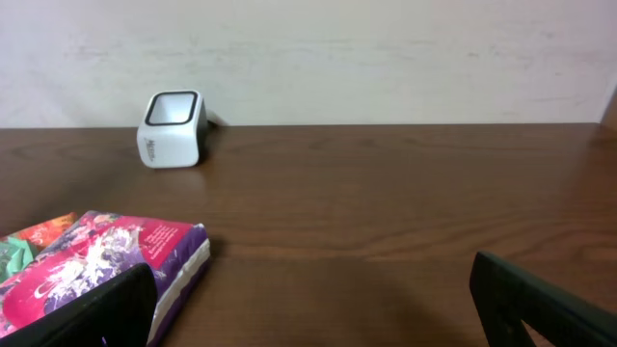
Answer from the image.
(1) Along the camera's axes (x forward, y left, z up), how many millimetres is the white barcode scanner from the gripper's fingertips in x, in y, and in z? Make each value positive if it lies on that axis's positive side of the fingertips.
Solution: (361, 195, 97)
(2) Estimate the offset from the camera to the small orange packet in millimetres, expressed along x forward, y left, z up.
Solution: (311, 265, -63)
